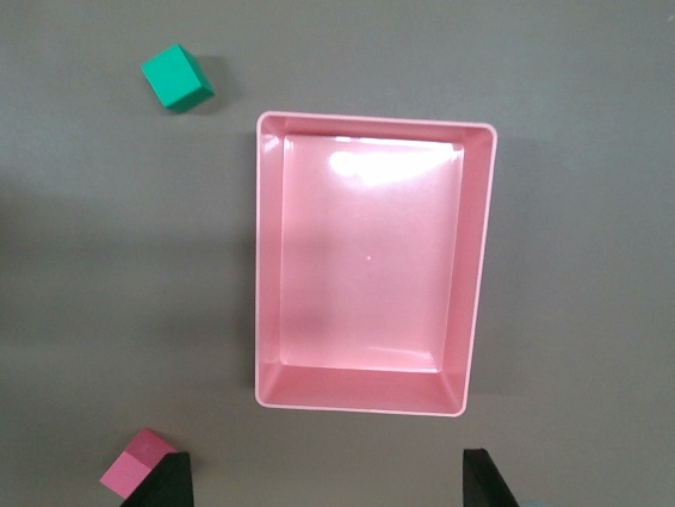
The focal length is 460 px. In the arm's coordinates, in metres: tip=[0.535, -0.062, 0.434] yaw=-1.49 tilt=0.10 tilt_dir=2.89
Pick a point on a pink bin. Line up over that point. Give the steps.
Pink bin: pixel (373, 264)
Spot straight below the gripper: (357, 262)
Error right in the picture ≈ 0.020 m
Error up in the picture ≈ -0.002 m
Picture right, in the arm's axes = (cos(yaw), sin(yaw)) = (cos(-1.49), sin(-1.49)) = (0.081, -0.997)
Picture up, in the arm's axes = (-sin(yaw), cos(yaw)) = (0.997, 0.081)
Move = error right * picture right + error up * picture up = 0.020 * (0.081, -0.997) + (-0.002) * (0.997, 0.081) = (0.000, -0.020) m
New position = tip + move = (0.535, -0.062) + (0.000, -0.020) = (0.535, -0.082) m
Length of the move = sqrt(0.000^2 + (-0.020)^2) = 0.02000 m
Already lined up (within 0.02 m)? 0.02000 >= 0.02, so no
